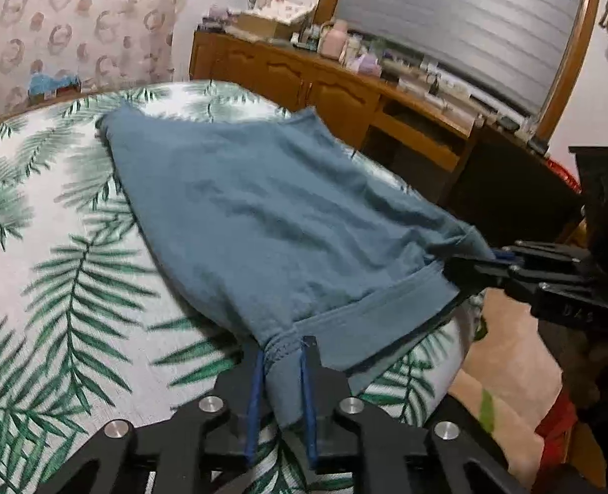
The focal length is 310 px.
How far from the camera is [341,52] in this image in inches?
56.45

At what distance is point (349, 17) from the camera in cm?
150.4

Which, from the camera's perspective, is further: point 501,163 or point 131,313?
point 501,163

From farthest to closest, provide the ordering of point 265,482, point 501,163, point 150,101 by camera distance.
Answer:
point 501,163, point 150,101, point 265,482

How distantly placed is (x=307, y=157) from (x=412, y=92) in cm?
140.6

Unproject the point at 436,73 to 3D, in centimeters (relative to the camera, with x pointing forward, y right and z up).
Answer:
(135.9, 71.2, 93.2)

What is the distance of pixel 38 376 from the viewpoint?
9.0 centimetres

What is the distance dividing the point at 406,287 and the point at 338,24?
5.820ft

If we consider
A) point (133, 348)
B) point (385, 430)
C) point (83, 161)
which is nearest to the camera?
point (385, 430)

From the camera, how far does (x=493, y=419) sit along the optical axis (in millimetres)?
372

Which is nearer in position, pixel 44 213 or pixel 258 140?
pixel 44 213

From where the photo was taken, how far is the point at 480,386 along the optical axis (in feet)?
1.376

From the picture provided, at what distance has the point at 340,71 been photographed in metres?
1.238

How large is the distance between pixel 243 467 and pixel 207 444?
0.035ft

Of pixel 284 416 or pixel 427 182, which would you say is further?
pixel 427 182

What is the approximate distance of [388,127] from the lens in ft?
3.988

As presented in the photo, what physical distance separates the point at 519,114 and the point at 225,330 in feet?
5.394

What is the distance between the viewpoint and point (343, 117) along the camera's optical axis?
1.325 meters

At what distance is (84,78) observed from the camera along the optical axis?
1328 millimetres

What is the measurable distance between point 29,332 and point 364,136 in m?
1.371

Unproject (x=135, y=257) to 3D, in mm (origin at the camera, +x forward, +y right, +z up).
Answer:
(157, -94, -5)

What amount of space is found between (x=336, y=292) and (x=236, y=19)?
2.044 meters

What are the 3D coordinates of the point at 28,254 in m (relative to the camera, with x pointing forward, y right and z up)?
(0.131, -0.163, 0.000)
